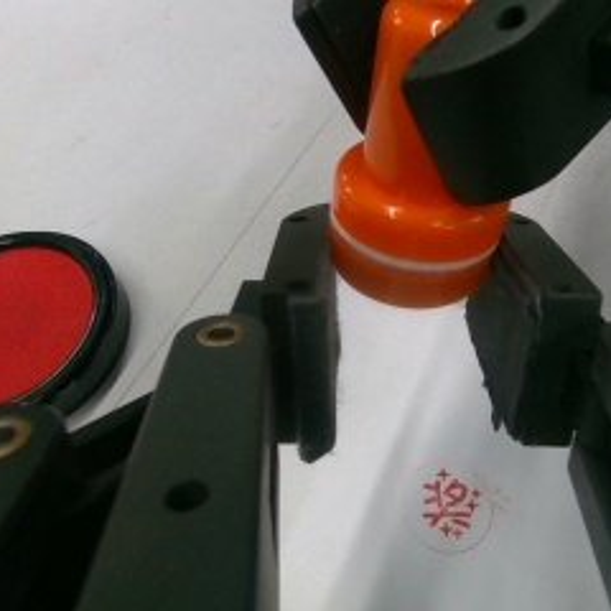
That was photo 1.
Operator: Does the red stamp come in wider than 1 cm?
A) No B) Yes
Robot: B
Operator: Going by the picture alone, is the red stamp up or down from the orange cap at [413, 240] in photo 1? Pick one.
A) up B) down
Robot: B
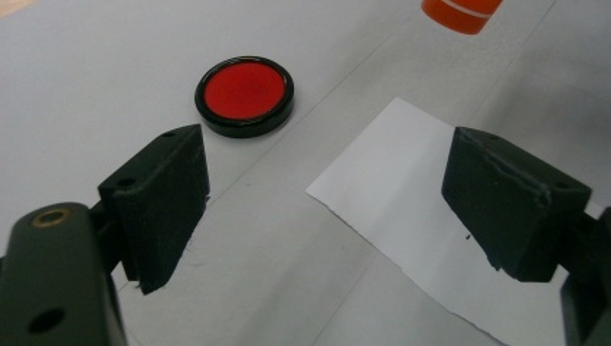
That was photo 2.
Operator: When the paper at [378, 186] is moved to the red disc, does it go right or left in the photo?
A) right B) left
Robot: B
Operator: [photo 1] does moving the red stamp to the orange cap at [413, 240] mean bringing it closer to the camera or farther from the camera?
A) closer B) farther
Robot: A
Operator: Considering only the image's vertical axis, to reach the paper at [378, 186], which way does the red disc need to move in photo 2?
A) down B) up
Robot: A
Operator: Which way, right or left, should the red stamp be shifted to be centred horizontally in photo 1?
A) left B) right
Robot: A
